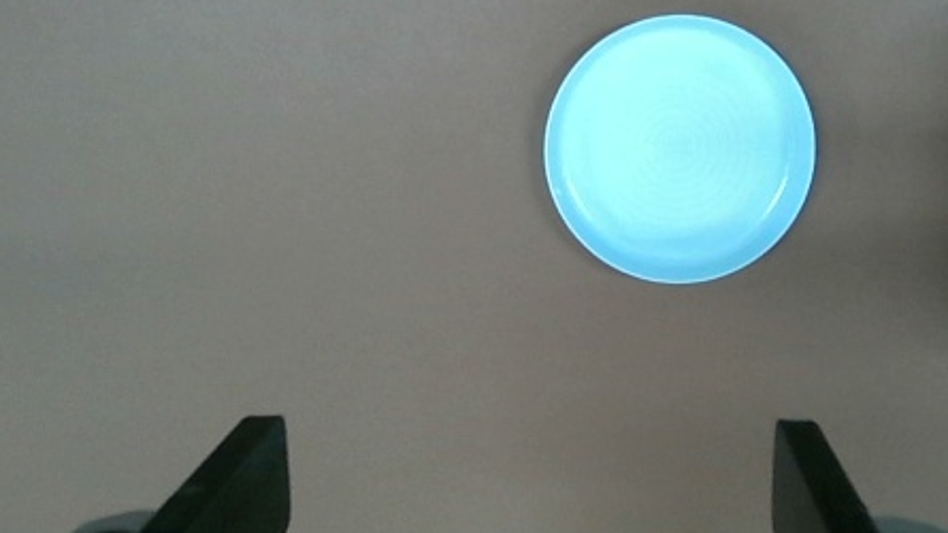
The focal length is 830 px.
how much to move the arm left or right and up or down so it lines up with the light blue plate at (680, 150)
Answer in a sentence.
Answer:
The alignment correction needed for the light blue plate at (680, 150) in the gripper's own frame is 0.079 meters right and 0.028 meters up.
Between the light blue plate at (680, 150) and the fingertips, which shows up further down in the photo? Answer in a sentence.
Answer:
In the photo, the fingertips appear further down.
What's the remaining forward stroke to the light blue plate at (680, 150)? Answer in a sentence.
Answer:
Measured along the approach axis, the fingertips are short of the light blue plate at (680, 150) by 0.421 meters.
